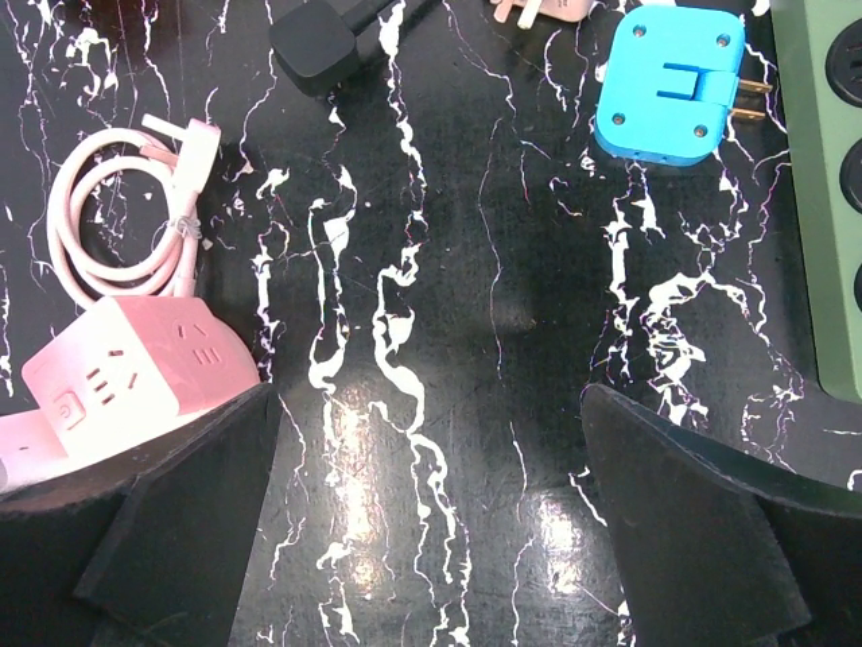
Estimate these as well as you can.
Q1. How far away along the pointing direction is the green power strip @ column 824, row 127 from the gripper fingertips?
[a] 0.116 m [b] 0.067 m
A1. a

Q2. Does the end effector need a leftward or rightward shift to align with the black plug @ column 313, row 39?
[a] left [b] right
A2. a

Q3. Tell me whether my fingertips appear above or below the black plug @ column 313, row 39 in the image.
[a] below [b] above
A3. a

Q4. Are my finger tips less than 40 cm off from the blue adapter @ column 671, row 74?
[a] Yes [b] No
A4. a

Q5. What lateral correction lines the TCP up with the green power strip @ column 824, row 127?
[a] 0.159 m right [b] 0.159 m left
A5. a

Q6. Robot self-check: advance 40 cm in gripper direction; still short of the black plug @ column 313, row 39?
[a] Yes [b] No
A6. b

